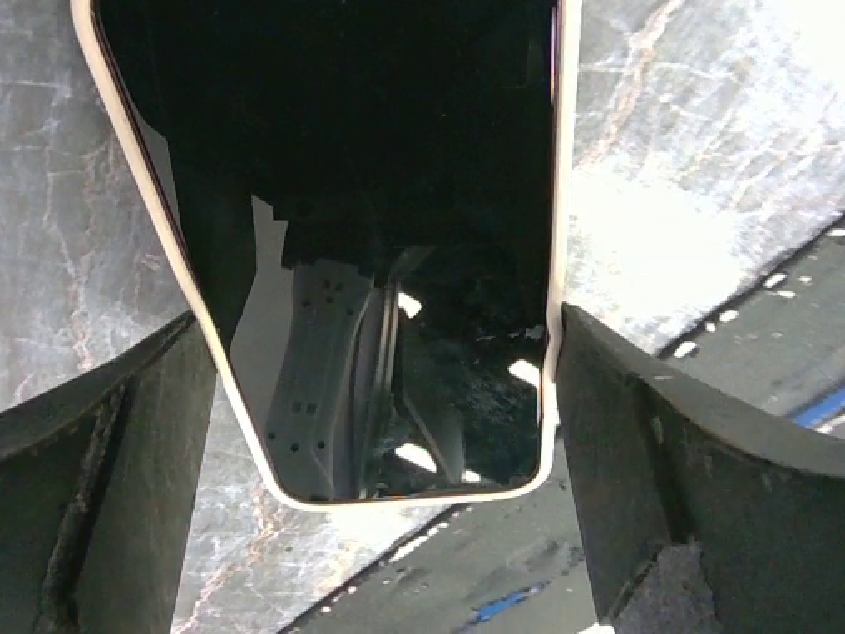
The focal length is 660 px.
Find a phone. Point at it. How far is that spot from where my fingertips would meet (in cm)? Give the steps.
Where the fingertips would meet: pixel (388, 318), depth: about 14.9 cm
Phone: pixel (336, 69), depth: about 10.1 cm
Forward = object depth - fingertip depth = 10.1 - 14.9 = -4.8 cm
Right of the fingertips: about -0.7 cm
Down from the fingertips: about -4.5 cm
Straight-line distance = sqrt(forward^2 + right^2 + down^2) = sqrt((-4.8)^2 + (-0.7)^2 + (-4.5)^2) = 6.6 cm
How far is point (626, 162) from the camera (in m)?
0.13
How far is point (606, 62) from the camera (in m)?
0.12
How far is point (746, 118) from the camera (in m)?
0.13
